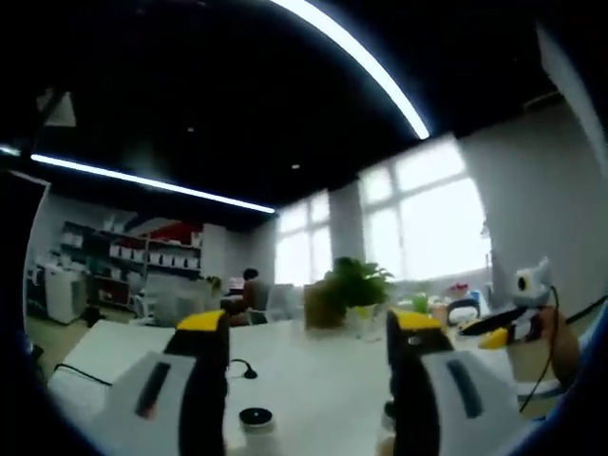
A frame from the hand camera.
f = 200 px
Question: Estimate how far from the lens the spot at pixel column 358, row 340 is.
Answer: 71.4 cm

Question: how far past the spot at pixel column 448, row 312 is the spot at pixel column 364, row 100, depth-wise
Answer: 126.2 cm

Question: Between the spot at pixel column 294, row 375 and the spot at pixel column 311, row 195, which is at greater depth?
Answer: the spot at pixel column 311, row 195

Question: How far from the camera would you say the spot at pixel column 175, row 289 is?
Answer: 114.6 cm

